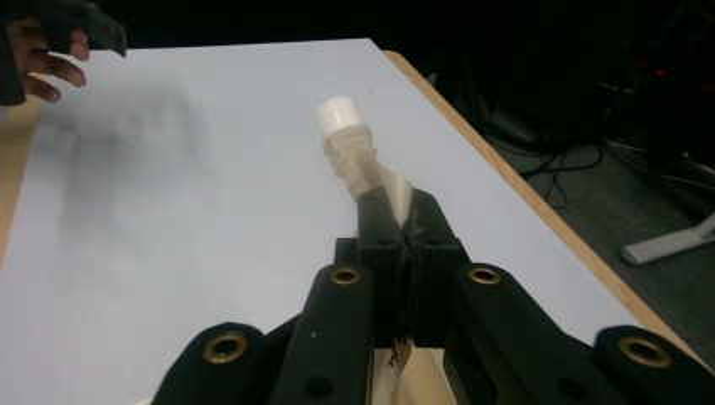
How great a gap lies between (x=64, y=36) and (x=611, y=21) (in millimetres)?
1463

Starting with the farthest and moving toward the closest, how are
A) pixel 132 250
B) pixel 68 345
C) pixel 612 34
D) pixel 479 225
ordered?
pixel 612 34, pixel 479 225, pixel 132 250, pixel 68 345

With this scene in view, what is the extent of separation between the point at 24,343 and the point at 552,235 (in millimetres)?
477

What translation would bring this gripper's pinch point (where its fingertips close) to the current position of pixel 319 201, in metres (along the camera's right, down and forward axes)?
(-0.049, -0.007, 0.279)

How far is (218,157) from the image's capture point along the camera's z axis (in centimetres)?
41.8

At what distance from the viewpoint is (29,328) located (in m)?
0.268

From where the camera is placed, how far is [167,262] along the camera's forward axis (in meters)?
0.319

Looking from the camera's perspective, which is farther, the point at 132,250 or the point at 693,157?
the point at 693,157

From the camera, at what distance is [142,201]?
0.362m

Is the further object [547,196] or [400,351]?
[547,196]

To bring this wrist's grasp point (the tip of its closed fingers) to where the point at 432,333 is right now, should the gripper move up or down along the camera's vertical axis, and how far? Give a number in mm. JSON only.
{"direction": "down", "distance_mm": 23}

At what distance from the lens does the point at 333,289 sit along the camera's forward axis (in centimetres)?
6.8

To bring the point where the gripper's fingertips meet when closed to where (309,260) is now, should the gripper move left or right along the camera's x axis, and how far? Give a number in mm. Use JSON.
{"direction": "left", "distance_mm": 53}

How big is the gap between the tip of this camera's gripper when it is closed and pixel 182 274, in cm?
26.1

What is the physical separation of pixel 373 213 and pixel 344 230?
0.277 metres

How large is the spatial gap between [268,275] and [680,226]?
167.0 cm

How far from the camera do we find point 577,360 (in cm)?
5.1

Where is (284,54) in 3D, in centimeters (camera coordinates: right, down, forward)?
(-12.0, -24.4, 60.6)

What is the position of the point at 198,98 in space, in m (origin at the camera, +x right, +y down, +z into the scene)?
(-0.213, -0.139, 0.490)

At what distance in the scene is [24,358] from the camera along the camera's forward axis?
254 millimetres

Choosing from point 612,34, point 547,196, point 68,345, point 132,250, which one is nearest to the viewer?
point 68,345

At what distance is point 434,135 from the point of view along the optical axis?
49.9 centimetres

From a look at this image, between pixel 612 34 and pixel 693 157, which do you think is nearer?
pixel 612 34

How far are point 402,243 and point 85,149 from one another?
1.465 ft

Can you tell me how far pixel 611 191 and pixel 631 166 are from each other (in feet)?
0.843

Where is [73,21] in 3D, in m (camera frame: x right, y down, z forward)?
(-0.240, -0.153, 0.308)

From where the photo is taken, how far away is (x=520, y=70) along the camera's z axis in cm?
143.8
